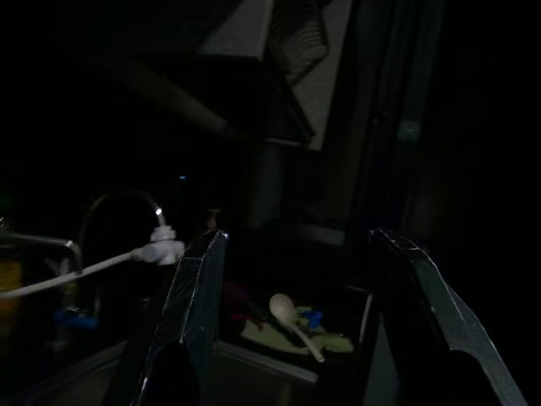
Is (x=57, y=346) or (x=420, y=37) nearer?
(x=57, y=346)

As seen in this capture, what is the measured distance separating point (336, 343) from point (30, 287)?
62.2 centimetres

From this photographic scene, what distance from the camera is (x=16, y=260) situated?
1.618 ft

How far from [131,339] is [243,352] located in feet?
2.354

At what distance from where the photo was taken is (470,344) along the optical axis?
0.063m

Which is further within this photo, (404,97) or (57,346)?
(404,97)

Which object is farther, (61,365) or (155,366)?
(61,365)

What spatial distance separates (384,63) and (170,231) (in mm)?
858

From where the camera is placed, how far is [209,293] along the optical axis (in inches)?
3.26

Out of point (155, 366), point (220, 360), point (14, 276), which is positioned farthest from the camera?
point (220, 360)

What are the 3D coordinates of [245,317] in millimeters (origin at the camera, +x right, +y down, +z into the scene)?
(-69, 294, 854)

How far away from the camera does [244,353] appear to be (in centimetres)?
71.9

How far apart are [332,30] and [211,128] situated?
16.26 inches

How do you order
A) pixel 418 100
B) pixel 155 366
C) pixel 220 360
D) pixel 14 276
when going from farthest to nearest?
pixel 418 100
pixel 220 360
pixel 14 276
pixel 155 366

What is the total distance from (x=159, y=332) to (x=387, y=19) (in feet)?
4.081

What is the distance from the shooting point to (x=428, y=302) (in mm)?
70

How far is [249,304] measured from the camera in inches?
35.83

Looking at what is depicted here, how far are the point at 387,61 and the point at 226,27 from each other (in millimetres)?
721

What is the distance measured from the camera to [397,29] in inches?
41.32

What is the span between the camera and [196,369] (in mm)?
71

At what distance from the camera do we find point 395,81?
1042 mm

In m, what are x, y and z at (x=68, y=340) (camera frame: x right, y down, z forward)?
(-0.346, 0.238, 0.574)

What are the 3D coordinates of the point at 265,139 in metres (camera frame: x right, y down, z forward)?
(-0.024, -0.182, 1.038)
